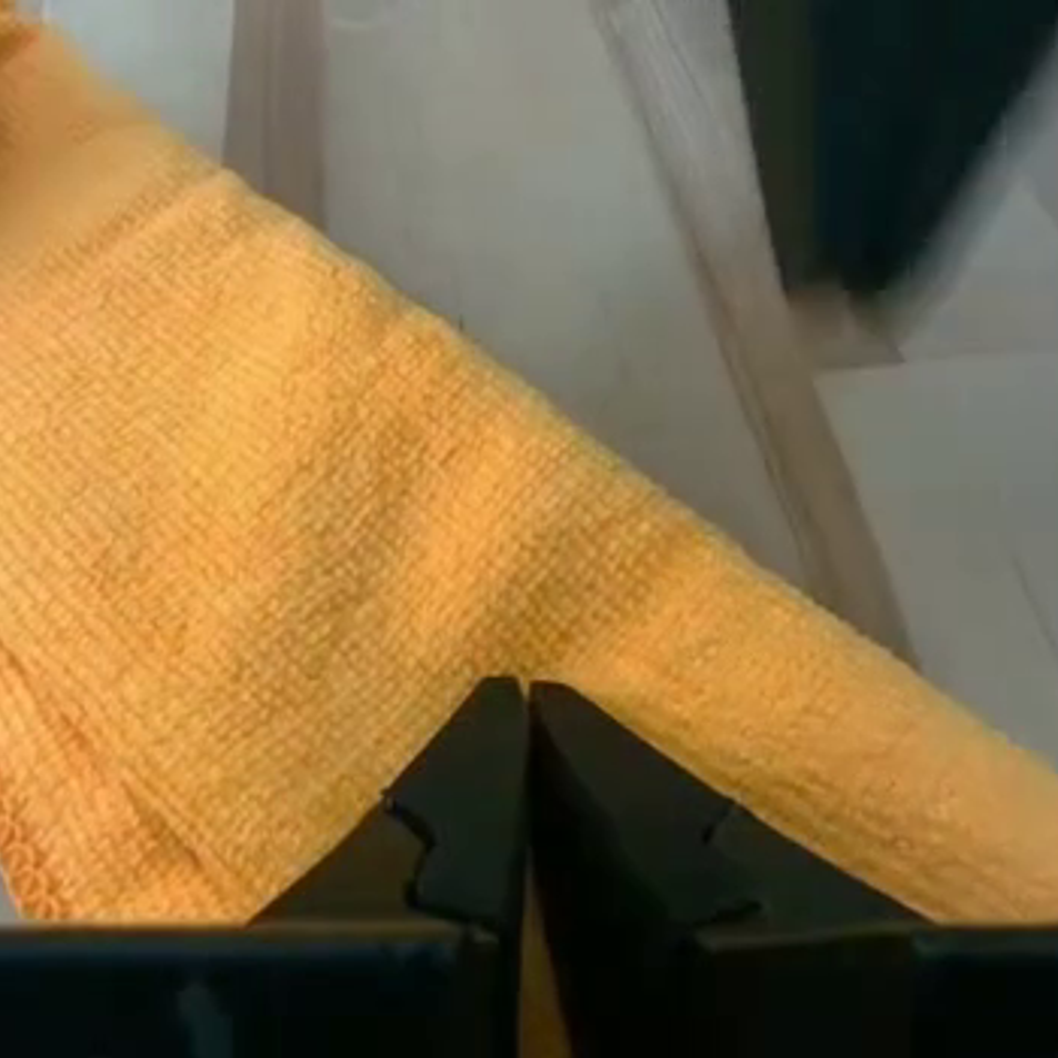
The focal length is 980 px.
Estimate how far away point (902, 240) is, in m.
0.074
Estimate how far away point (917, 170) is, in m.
0.073
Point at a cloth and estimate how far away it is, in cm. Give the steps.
Location: (309, 575)
Opposite edges: (21, 905), (445, 328)
Size in the image = √((445 − 21)² + (905 − 328)²) = 716 px
Actual size ≈ 8.9 cm
Distance = focal length × actual size / size in the image = 980 × 8.9 / 716 = 12.2 cm
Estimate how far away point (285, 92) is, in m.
0.186
